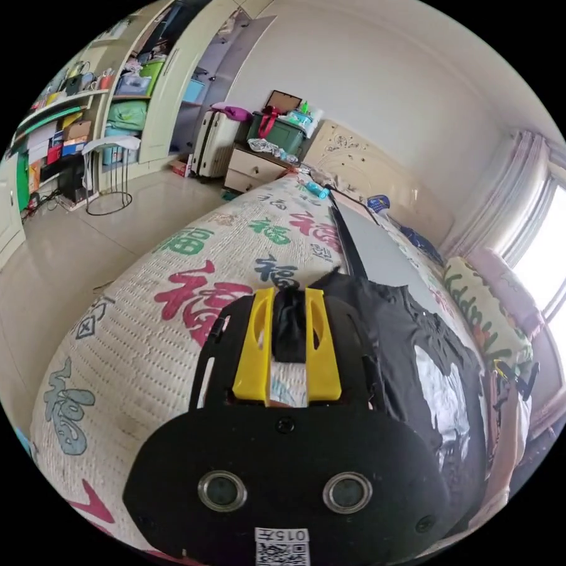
Q1. Roughly how far is pixel (392,380) from pixel (411,183) in the actual scene?
A1. 425 centimetres.

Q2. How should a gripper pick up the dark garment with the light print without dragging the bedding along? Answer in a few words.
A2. Pinch only the fabric, lift gently

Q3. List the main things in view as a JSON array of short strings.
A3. ["bed", "patterned bedspread", "headboard", "dark garment", "pillow", "nightstand", "suitcase", "shelves", "stool", "curtain", "window", "gripper"]

Q4. Estimate the distance that separates the patterned bedspread at (143,330) and pixel (344,213).
A4. 183 centimetres.

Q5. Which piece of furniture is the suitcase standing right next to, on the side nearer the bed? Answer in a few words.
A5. The small nightstand with drawers

